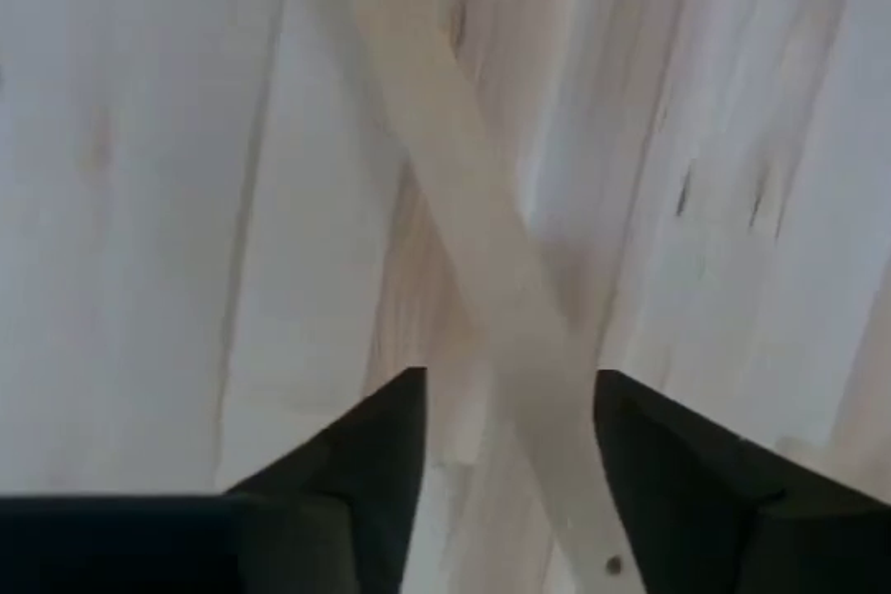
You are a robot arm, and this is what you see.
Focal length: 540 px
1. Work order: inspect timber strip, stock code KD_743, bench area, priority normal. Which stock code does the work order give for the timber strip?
Stock code KD_743
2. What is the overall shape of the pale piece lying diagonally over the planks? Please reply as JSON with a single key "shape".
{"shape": "long straight strip"}
3. How much more must the gripper move forward for its fingers to be level with the spot at (479, 264), in millimeters? Roughly is fine.
76 mm
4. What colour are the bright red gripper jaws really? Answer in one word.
Black
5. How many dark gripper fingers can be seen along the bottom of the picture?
There are two dark gripper fingers.
6. In gripper terms, how much left/right and up/down until the tool tip points at the spot at (479, 264), in millimeters? Roughly is fine.
5 mm left, 4 mm up
